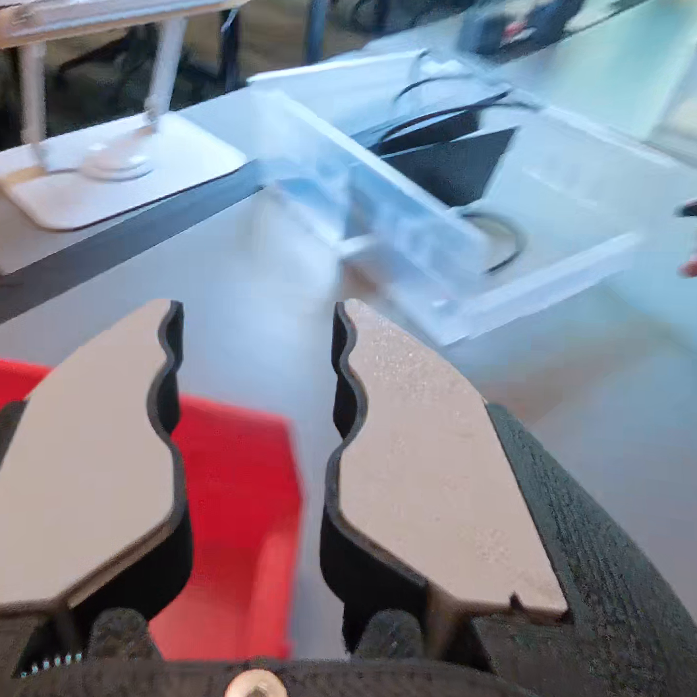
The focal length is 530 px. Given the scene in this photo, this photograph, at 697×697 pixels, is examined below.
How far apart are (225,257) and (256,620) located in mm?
308

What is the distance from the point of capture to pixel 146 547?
65 mm

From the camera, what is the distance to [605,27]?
3.780 feet

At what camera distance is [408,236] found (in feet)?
1.27

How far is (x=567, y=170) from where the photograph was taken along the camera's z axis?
1.650 feet

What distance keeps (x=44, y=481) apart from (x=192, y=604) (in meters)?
0.21

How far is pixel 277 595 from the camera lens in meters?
0.22

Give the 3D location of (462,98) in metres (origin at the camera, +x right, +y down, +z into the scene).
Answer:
(0.106, -0.254, 0.564)

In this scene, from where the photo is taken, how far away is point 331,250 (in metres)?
0.48

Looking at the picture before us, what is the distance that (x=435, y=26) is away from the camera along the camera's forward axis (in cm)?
101.3

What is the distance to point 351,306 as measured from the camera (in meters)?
0.12

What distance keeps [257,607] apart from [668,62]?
115.4 cm

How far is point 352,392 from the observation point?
9.8 cm

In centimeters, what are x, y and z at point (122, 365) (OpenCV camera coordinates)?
(-4.4, 0.3, 9.5)

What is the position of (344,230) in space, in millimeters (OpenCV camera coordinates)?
(-10, -99, 451)
